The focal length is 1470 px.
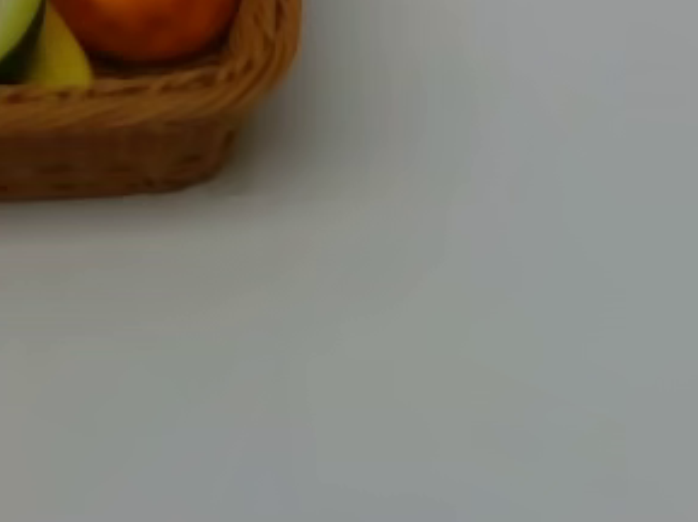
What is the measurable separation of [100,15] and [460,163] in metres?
0.148

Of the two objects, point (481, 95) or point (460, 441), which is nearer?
point (460, 441)

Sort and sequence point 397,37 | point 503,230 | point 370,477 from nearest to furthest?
point 370,477 < point 503,230 < point 397,37

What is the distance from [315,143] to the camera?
0.578 m

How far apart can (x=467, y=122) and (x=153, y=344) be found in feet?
0.533

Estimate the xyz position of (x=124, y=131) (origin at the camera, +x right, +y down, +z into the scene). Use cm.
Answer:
(-7.7, -4.4, 50.2)

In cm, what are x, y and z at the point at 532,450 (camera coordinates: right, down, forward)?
(5.9, 6.1, 47.1)

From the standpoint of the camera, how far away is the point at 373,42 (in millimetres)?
622

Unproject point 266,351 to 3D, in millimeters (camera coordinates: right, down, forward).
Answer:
(-28, 31, 503)

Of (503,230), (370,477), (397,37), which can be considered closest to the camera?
(370,477)

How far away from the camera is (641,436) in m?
0.474

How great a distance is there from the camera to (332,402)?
19.14 inches

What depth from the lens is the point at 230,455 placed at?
0.472 metres

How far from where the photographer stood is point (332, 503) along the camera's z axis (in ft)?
1.501

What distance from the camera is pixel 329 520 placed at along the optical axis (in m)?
0.453

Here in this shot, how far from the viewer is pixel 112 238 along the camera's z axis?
54.2 centimetres

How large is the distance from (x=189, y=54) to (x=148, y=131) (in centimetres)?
8.2

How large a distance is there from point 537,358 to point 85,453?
154 millimetres

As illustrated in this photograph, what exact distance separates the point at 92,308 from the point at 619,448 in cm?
18.9

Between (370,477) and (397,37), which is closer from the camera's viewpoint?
(370,477)

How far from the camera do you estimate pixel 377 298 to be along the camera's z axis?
0.519 meters

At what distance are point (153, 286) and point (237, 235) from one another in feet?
0.126

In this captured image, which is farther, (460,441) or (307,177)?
(307,177)
